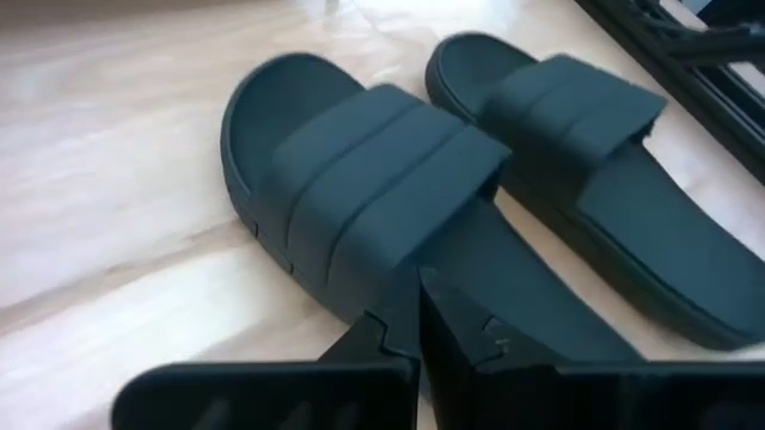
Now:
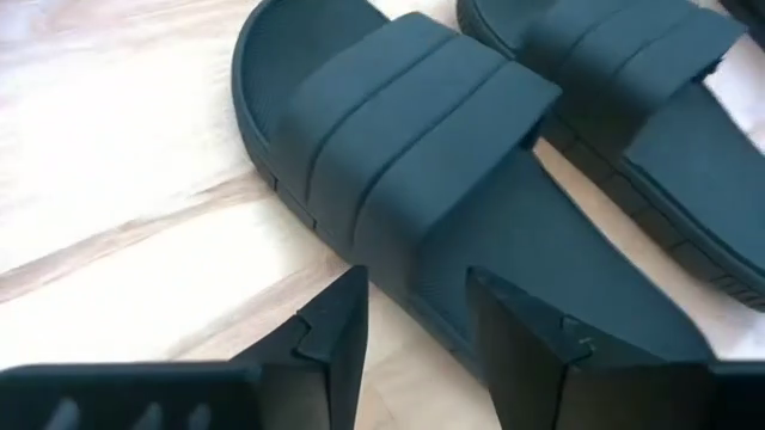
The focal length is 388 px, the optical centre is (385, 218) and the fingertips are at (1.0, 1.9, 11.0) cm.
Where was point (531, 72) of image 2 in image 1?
[485, 135]
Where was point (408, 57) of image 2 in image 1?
[378, 120]
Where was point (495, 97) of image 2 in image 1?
[454, 153]
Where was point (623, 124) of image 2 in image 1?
[571, 180]
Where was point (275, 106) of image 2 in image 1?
[259, 161]
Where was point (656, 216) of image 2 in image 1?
[608, 261]
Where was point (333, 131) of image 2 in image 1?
[310, 183]
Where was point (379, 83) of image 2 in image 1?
[352, 141]
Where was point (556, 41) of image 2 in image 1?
[510, 108]
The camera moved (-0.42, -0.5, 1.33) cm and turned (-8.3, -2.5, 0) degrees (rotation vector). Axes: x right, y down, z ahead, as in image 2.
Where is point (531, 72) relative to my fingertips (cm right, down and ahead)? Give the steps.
Same point in image 1: (485, 135)
Lens distortion: small
Corrected for the turn = (485, 135) rotated by (8.3, 2.5, 0) degrees = (508, 72)
Disparity in x = 508 - 531 = -23 px
Pixels from centre = 508 - 385 = 123 px
Depth = (focal length × move right - pixels from centre × move ahead) / disparity = (388 × (-0.42) - 123 × 1.33) / (-23) = (-162.96 - 163.59) / (-23) = -326.55 / (-23) = 14.2 cm
Right of the camera = (x - centre x) × depth / focal length = (531 - 385) × 14.2 / 388 = 5.3 cm
Down from the camera = (y - centre y) × depth / focal length = (72 - 218) × 14.2 / 388 = -5.3 cm
Offset = (right, down, depth) - fingertips = (5.3, -5.3, 14.2) - (1.0, 1.9, 11.0) = (4.3, -7.2, 3.2) cm
Between the fingers? no
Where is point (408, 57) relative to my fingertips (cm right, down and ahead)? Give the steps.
Same point in image 1: (378, 120)
Lens distortion: small
Corrected for the turn = (378, 120) rotated by (8.3, 2.5, 0) degrees = (395, 57)
Disparity in x = 395 - 408 = -13 px
Pixels from centre = 395 - 385 = 10 px
Depth = (focal length × move right - pixels from centre × move ahead) / disparity = (388 × (-0.42) - 10 × 1.33) / (-13) = (-162.96 - 13.3) / (-13) = -176.26 / (-13) = 13.6 cm
Right of the camera = (x - centre x) × depth / focal length = (408 - 385) × 13.6 / 388 = 0.8 cm
Down from the camera = (y - centre y) × depth / focal length = (57 - 218) × 13.6 / 388 = -5.6 cm
Offset = (right, down, depth) - fingertips = (0.8, -5.6, 13.6) - (1.0, 1.9, 11.0) = (-0.2, -7.5, 2.6) cm
Between the fingers? no
